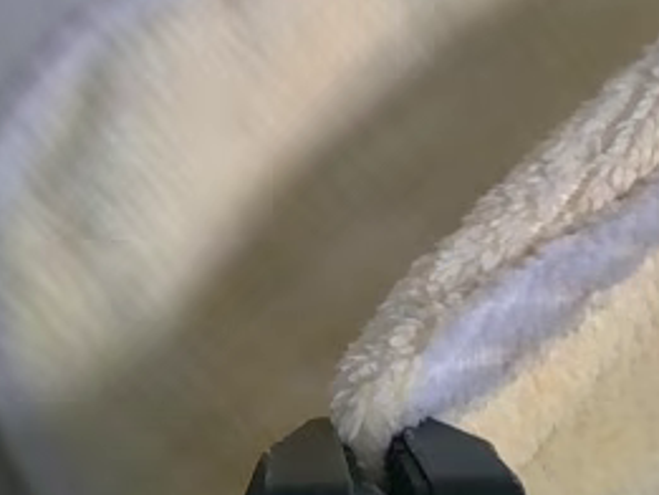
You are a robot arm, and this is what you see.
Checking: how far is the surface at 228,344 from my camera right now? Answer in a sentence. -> Measured from the camera, the surface at 228,344 is 14.3cm away.
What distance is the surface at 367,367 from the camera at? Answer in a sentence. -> The camera sees the surface at 367,367 at a depth of 9.3cm.
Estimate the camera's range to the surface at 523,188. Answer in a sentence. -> The estimated depth of the surface at 523,188 from the camera is 10.7cm.
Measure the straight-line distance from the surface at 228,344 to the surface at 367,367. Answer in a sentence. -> The Euclidean distance from the surface at 228,344 to the surface at 367,367 measures 5.4cm.
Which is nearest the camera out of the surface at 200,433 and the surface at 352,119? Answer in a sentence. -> The surface at 200,433 and the surface at 352,119 differ in depth, and the closer of them is the surface at 200,433.
